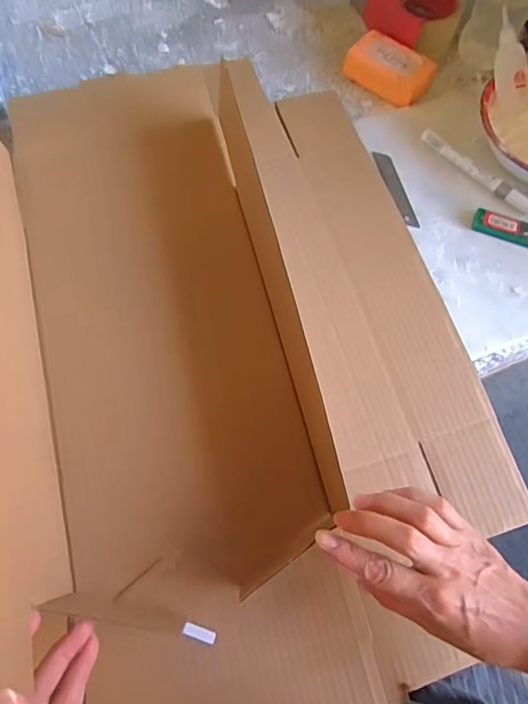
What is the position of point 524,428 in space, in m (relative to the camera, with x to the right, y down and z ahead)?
(0.673, 0.197, 1.263)

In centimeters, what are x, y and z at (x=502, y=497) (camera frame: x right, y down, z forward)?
(20.3, 12.4, 41.7)

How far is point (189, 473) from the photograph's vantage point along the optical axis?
40.2cm

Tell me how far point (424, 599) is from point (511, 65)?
0.54m

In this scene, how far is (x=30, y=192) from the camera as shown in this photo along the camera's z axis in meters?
0.48

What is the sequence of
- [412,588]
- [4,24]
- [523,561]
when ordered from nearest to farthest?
[412,588]
[4,24]
[523,561]

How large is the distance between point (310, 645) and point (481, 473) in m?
0.20

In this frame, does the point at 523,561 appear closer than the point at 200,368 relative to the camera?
No

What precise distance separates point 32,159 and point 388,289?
0.38 meters

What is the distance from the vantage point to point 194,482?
0.40m

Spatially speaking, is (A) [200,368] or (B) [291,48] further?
(B) [291,48]

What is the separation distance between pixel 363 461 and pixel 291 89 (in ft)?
1.49

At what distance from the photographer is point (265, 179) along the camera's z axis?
51.4cm

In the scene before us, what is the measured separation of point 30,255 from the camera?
0.46m

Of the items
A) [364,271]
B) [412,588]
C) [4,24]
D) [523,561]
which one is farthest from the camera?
[523,561]

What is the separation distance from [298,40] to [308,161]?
223mm

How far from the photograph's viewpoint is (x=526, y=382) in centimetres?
126.8

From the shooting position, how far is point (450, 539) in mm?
316

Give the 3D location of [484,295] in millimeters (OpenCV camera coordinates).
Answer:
(218, -56, 483)

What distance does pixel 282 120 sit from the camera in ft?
1.84

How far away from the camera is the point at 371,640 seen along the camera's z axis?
372 mm

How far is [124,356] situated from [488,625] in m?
0.34
